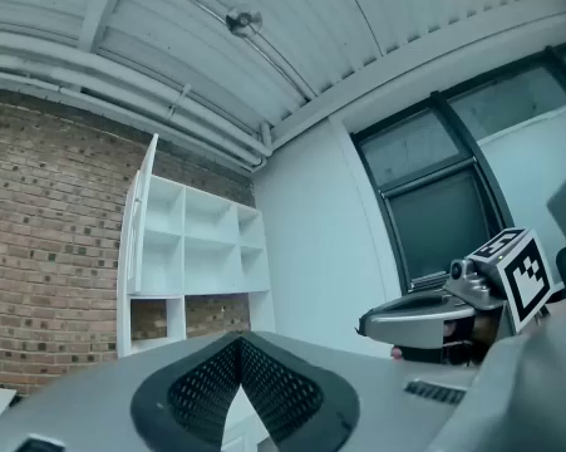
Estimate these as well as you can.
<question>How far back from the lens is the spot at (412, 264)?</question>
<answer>Around 139.3 centimetres.</answer>
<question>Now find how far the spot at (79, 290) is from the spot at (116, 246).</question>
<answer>Around 32.8 centimetres.</answer>
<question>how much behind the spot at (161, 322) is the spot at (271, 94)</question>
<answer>Around 69.1 centimetres.</answer>
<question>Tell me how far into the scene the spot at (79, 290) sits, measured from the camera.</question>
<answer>Around 59.3 centimetres.</answer>
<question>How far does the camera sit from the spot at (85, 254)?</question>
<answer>Around 67.2 centimetres.</answer>
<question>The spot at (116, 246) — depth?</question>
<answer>Around 82.9 centimetres.</answer>
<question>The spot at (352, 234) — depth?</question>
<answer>Around 142.7 centimetres.</answer>
